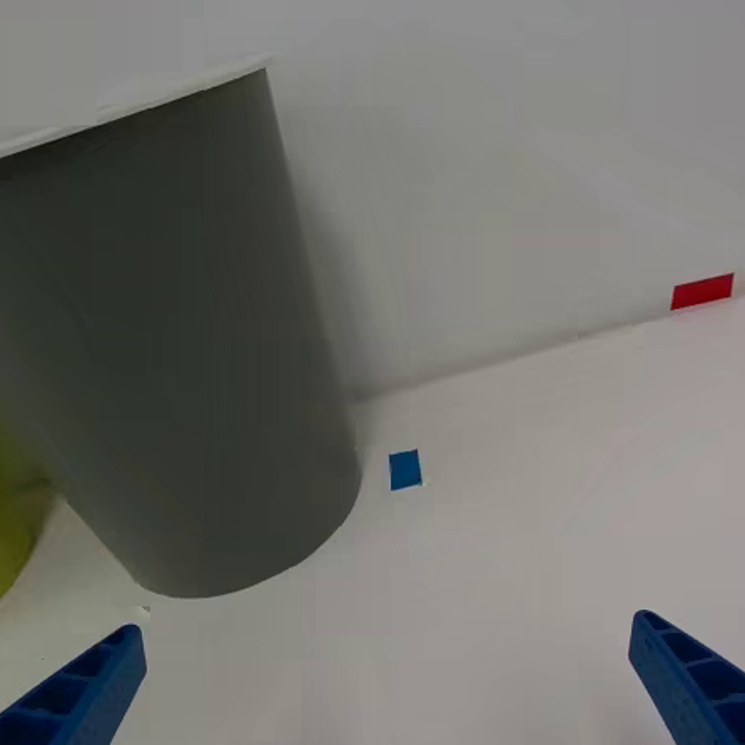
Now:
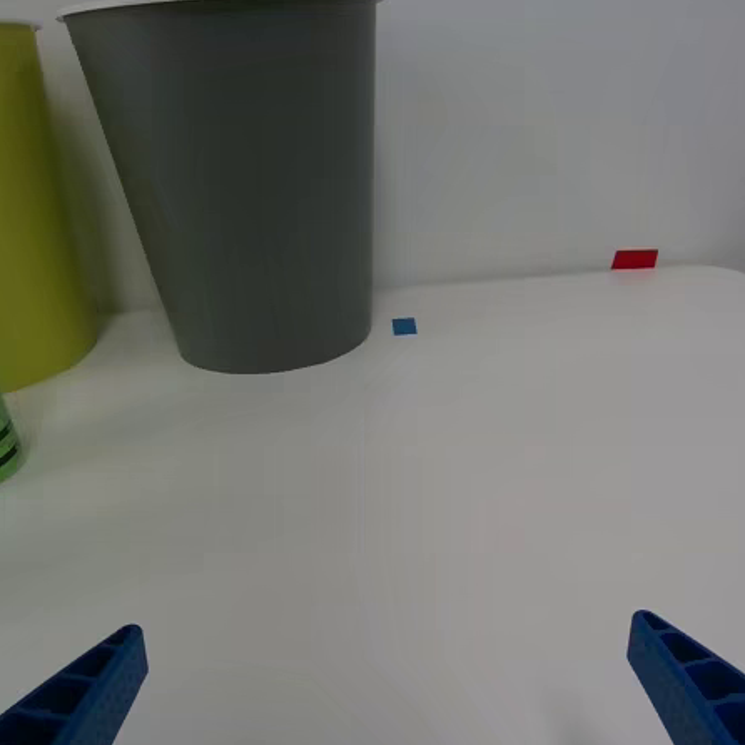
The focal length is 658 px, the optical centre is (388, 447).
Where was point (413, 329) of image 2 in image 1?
[415, 472]
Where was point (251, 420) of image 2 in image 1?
[201, 699]
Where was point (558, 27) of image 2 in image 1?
[549, 19]
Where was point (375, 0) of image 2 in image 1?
[261, 74]
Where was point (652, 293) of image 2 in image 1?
[737, 349]
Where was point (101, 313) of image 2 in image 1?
[51, 482]
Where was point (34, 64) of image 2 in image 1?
out of view
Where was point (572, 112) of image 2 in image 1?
[588, 127]
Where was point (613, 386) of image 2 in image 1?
[714, 572]
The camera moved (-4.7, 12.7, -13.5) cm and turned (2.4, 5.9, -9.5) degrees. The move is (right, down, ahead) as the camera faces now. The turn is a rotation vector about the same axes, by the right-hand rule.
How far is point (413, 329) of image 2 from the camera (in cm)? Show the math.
Match in image 1: (415, 472)
Lens distortion: small
Corrected for the turn = (415, 472) rotated by (-2.4, -5.9, 9.5) degrees = (341, 498)
Shift in y = 498 − 329 = 169 px
Pixels from centre = 498 − 447 = 51 px
Depth = (focal length × move down − pixels from centre × move ahead) / shift = (658 × 12.7 − 51 × (-13.5)) / 169 = (8356.6 − (-688.5)) / 169 = 9045.1 / 169 = 53.5 cm
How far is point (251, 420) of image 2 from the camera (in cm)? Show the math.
Match in image 1: (201, 699)
Lens distortion: small
Corrected for the turn = (201, 699) rotated by (-2.4, -5.9, 9.5) degrees = (77, 699)
Shift in y = 699 − 420 = 279 px
Pixels from centre = 699 − 447 = 252 px
Depth = (focal length × move down − pixels from centre × move ahead) / shift = (658 × 12.7 − 252 × (-13.5)) / 279 = (8356.6 − (-3402)) / 279 = 11758.6 / 279 = 42.1 cm
